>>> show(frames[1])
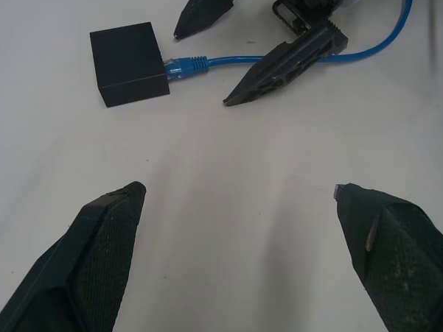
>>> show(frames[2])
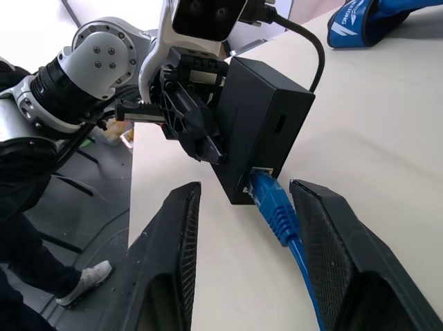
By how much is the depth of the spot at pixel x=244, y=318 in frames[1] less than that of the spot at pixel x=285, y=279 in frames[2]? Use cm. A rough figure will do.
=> 6 cm
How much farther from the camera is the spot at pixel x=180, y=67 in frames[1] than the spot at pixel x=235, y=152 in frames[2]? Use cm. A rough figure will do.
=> 7 cm
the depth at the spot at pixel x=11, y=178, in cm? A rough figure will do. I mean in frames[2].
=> 25 cm
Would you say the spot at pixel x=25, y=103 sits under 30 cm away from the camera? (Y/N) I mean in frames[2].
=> Y
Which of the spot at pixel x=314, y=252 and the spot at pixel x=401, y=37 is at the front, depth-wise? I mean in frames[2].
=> the spot at pixel x=314, y=252
